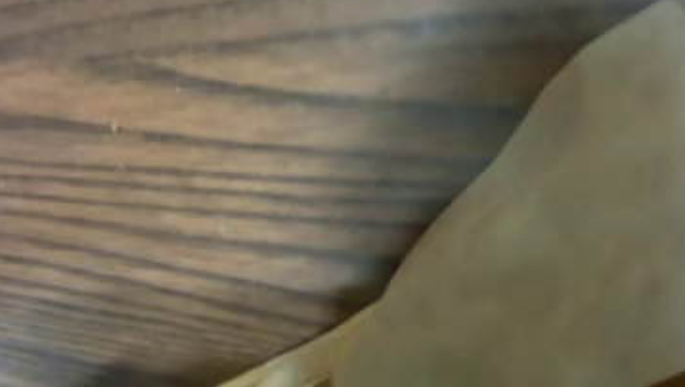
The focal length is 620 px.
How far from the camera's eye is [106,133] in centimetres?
13.9

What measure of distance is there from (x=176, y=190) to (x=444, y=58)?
0.064 metres

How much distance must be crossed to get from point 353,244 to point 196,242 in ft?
0.120

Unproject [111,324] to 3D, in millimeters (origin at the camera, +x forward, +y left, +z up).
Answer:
(150, 56, -32)

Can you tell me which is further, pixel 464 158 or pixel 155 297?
pixel 155 297

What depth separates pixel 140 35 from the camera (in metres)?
0.131

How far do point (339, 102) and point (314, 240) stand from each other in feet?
0.093

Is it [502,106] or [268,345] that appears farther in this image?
[268,345]

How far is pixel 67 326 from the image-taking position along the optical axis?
15.6 centimetres

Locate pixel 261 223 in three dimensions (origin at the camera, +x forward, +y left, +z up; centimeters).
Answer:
(13.0, 1.7, -0.6)

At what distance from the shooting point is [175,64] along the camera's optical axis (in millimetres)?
129

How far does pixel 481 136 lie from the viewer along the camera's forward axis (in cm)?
11.0

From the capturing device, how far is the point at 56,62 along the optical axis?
5.51 inches

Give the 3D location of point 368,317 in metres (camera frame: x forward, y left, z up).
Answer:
(0.120, -0.005, -0.024)

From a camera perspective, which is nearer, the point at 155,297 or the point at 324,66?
the point at 324,66

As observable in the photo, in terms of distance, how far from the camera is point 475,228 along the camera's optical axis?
0.108 m

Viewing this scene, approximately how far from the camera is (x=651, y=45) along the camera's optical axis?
0.096 meters

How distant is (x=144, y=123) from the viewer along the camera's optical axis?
13.5 centimetres

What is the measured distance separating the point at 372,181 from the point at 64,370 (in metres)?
0.100

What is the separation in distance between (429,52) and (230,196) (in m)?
0.051

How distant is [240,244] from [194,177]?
0.68 inches
